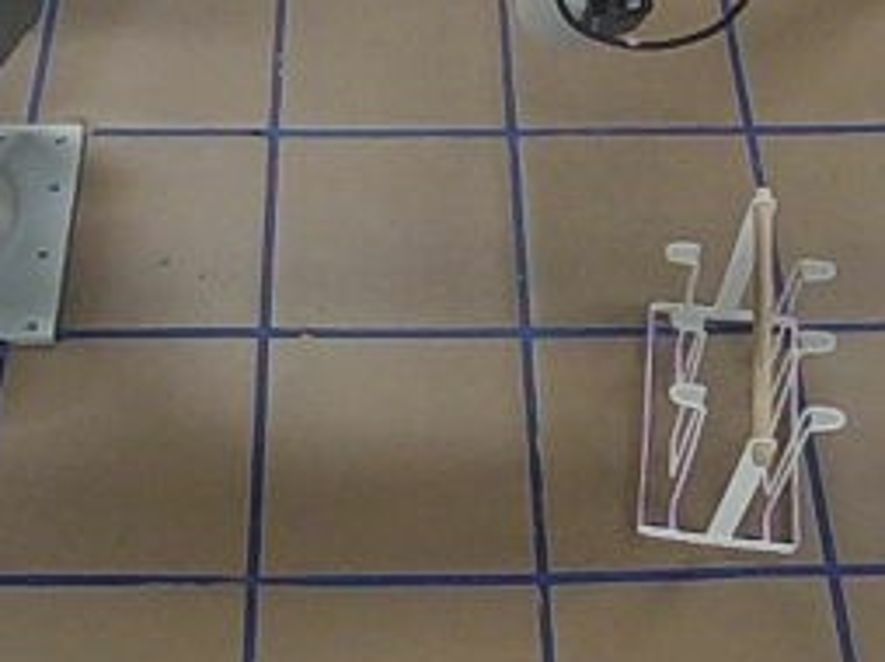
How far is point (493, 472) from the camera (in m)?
1.112
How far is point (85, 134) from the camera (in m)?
1.296
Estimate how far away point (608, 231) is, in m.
1.237
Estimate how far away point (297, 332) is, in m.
1.184
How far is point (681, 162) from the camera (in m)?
1.280
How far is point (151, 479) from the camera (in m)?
1.113
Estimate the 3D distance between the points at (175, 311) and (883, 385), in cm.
64.6
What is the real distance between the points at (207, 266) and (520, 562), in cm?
41.3
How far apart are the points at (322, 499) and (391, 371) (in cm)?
14.0
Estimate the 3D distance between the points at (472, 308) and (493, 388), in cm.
8.8
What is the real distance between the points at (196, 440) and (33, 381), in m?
0.163
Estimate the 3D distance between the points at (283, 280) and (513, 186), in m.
0.247
